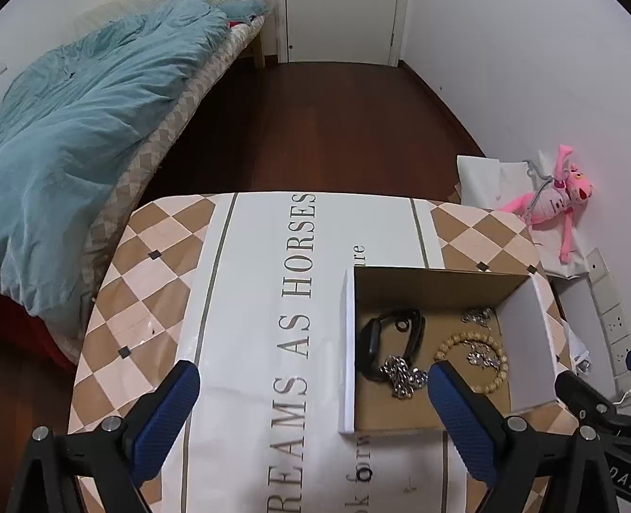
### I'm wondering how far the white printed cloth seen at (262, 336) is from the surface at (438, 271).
16.4 centimetres

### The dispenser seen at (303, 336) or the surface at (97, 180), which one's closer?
The camera can't see the dispenser from here.

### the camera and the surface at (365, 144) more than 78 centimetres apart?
Yes

